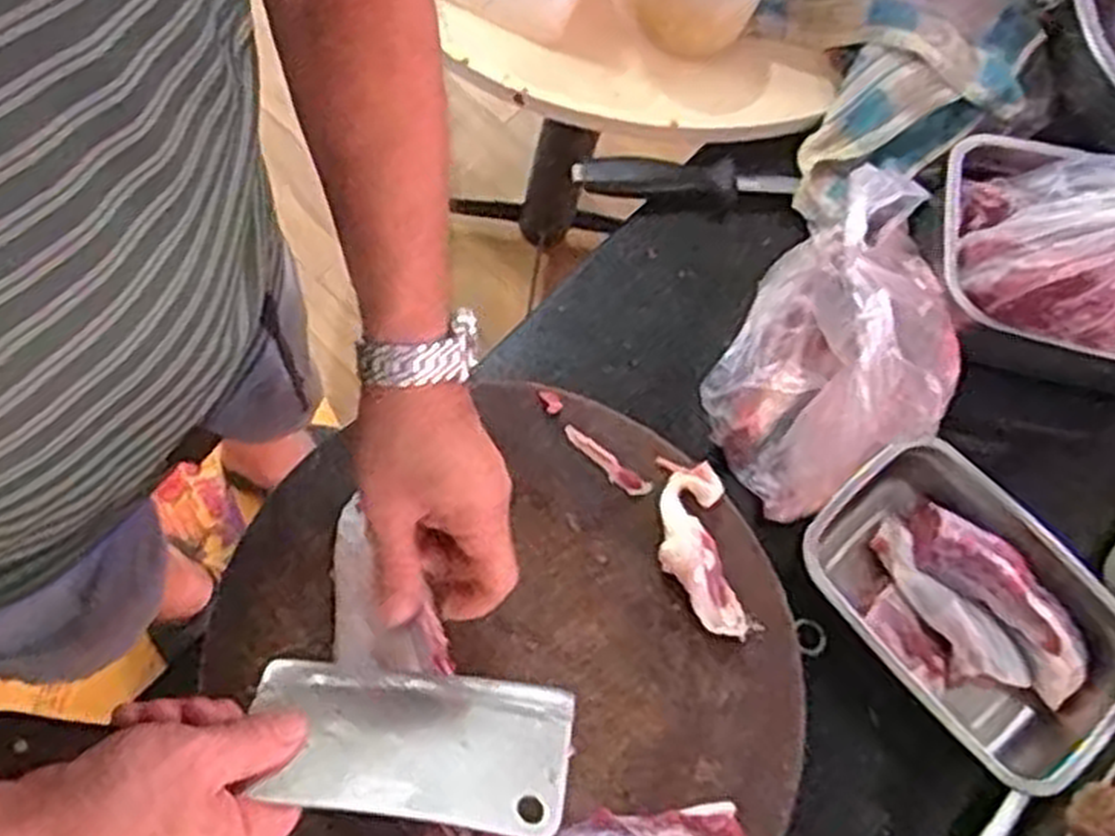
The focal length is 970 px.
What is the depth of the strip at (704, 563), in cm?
57.1
